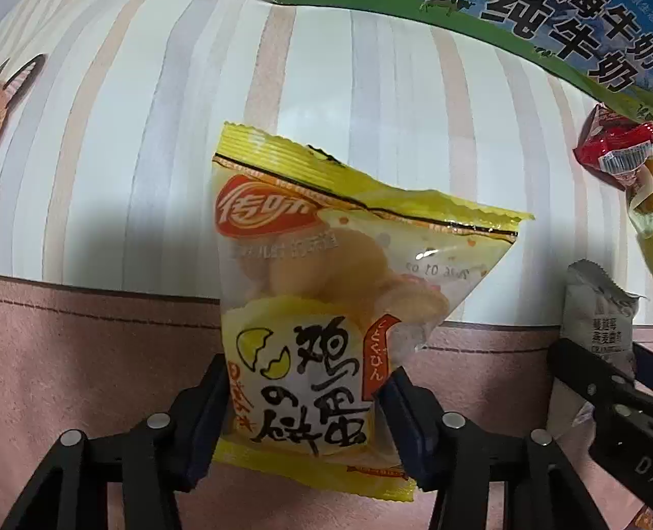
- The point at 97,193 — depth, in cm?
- 12.8 centimeters
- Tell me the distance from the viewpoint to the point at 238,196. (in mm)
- 88 millimeters
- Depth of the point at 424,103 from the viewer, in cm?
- 14.7 centimeters
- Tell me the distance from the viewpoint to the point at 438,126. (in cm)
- 14.6 centimeters
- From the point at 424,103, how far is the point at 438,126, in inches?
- 0.6 inches
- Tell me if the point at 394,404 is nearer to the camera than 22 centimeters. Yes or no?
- Yes
